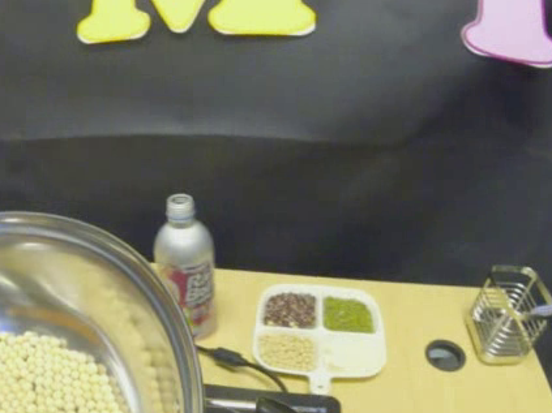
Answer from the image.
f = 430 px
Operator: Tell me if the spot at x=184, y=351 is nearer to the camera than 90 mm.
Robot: No.
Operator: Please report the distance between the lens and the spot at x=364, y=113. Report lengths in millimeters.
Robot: 621 mm.
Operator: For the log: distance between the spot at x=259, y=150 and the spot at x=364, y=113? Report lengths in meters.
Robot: 0.18 m.
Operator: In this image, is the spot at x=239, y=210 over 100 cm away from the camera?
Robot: No.
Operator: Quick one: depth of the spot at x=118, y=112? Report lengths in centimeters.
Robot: 64 cm.
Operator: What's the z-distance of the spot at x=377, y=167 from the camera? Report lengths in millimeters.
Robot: 659 mm.
